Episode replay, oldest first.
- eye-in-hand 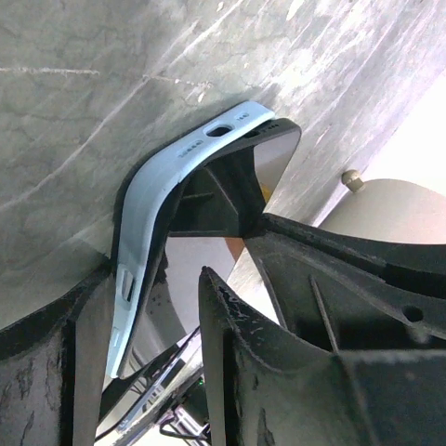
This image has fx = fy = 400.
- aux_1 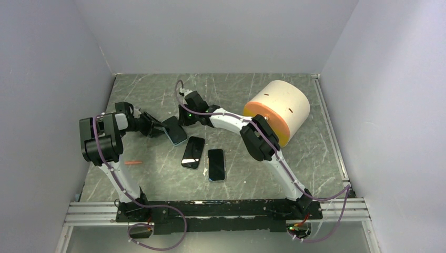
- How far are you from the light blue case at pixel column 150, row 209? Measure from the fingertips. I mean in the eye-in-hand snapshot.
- 3.7 cm
